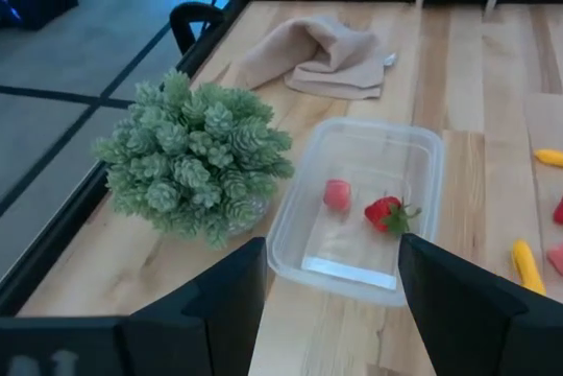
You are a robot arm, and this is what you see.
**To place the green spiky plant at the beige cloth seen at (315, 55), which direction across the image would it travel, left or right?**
right

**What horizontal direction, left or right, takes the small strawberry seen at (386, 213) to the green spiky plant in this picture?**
left

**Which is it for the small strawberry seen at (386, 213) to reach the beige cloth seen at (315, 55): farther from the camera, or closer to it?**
farther

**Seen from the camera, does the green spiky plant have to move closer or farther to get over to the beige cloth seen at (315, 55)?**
farther

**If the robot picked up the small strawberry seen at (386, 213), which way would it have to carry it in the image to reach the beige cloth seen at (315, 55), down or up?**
up

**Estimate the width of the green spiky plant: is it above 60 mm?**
Yes.

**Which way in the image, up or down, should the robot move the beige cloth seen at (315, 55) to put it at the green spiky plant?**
down

